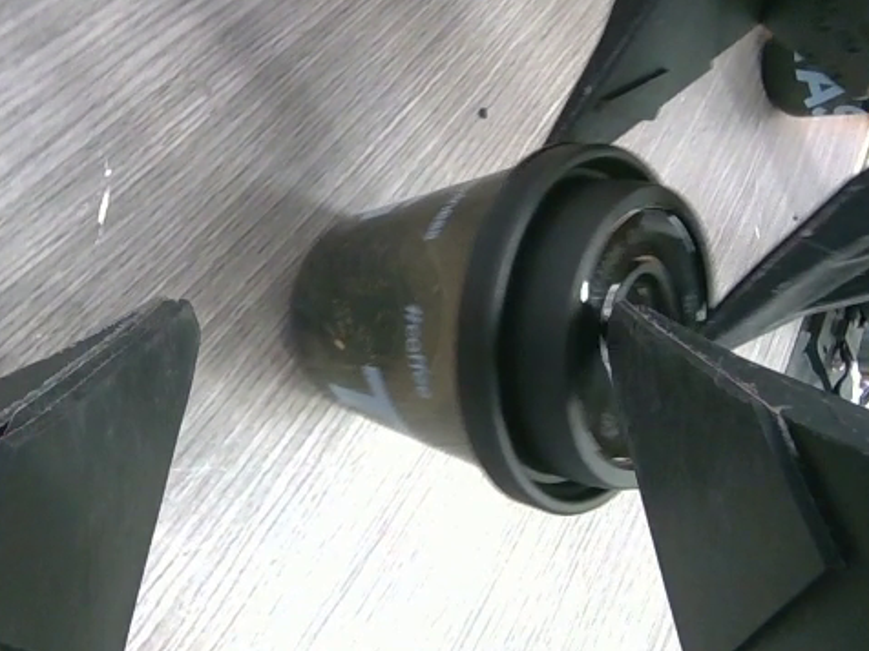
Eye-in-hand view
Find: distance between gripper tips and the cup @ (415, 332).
Approximately 1.7 cm.
